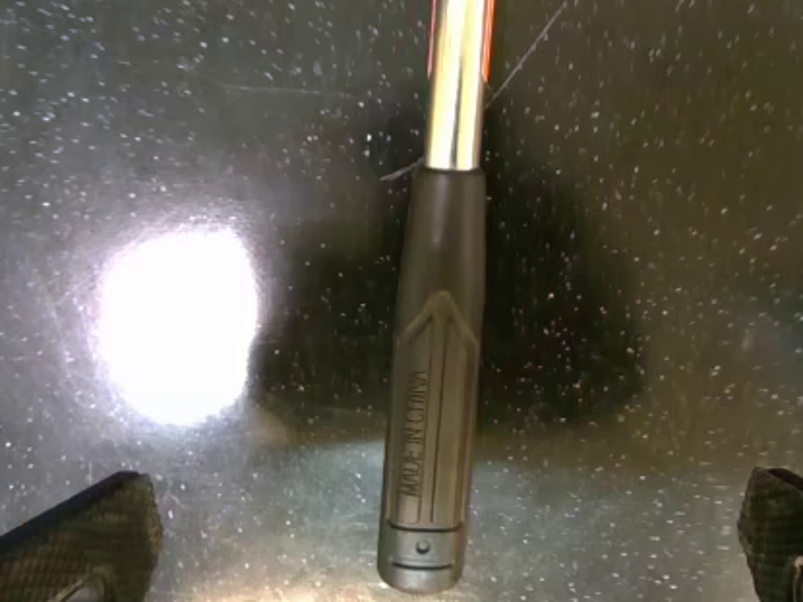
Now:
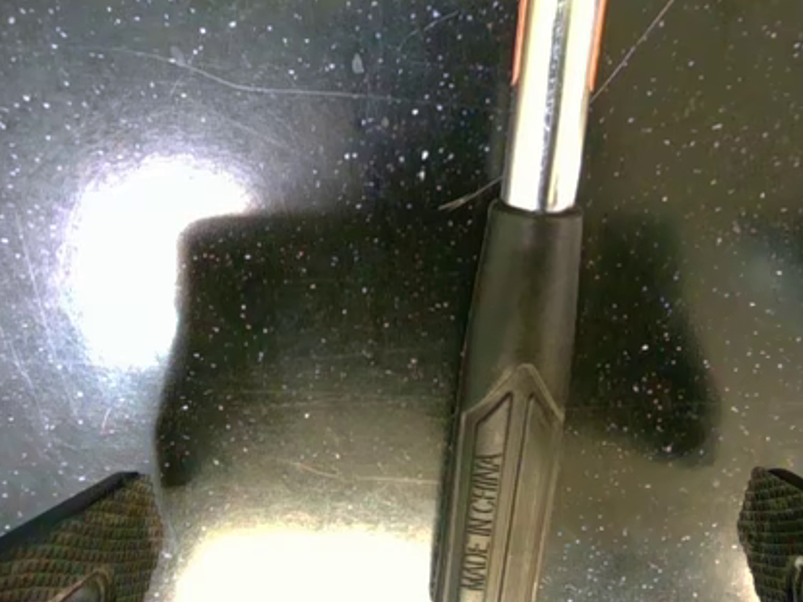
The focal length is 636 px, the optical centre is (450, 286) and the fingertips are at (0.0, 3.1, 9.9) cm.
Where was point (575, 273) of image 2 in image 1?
[481, 221]
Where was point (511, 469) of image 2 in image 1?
[436, 382]
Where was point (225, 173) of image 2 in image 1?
[217, 151]
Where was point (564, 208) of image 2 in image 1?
[470, 167]
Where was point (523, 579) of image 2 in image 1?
[452, 488]
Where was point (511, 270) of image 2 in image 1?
[430, 217]
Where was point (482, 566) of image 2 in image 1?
[416, 472]
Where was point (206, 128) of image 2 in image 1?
[203, 117]
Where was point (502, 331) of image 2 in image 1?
[424, 269]
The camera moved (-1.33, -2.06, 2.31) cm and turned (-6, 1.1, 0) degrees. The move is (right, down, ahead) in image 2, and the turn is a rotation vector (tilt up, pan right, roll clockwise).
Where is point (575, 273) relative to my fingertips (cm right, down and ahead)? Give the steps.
In image 1: (481, 221)
Lens distortion: small
Without the rotation = (481, 221) rotated by (6, -1.1, 0) degrees = (469, 153)
Parallax in y = 153 − 273 = -120 px
Pixels from centre = 153 − 286 = -133 px
Depth = (focal length × move down − pixels from centre × move ahead) ÷ parallax = (636 × (-2.06) − (-133) × 2.31) ÷ (-120) = (-1310.16 − (-307.23)) ÷ (-120) = -1002.93 ÷ (-120) = 8.4 cm
Right of the camera = (x − centre x) × depth ÷ focal length = (575 − 450) × 8.4 ÷ 636 = 1.7 cm
Down from the camera = (y − centre y) × depth ÷ focal length = (273 − 286) × 8.4 ÷ 636 = -0.2 cm
From the fingertips = (right, down, depth) − fingertips = (1.7, -0.2, 8.4) − (0.0, 3.1, 9.9) = (1.7, -3.3, -1.5) cm
Is that point where the fingertips would close? no
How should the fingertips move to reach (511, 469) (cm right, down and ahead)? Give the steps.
In image 1: (436, 382)
Lens distortion: small
Without the rotation = (436, 382) rotated by (6, -1.1, 0) degrees = (424, 315)
Parallax in y = 315 − 469 = -154 px
Pixels from centre = 315 − 286 = 29 px
Depth = (focal length × move down − pixels from centre × move ahead) ÷ parallax = (636 × (-2.06) − 29 × 2.31) ÷ (-154) = (-1310.16 − 66.99) ÷ (-154) = -1377.15 ÷ (-154) = 8.9 cm
Right of the camera = (x − centre x) × depth ÷ focal length = (511 − 450) × 8.9 ÷ 636 = 0.9 cm
Down from the camera = (y − centre y) × depth ÷ focal length = (469 − 286) × 8.9 ÷ 636 = 2.6 cm
From the fingertips = (right, down, depth) − fingertips = (0.9, 2.6, 8.9) − (0.0, 3.1, 9.9) = (0.9, -0.5, -1.0) cm
Is that point where the fingertips would close? yes
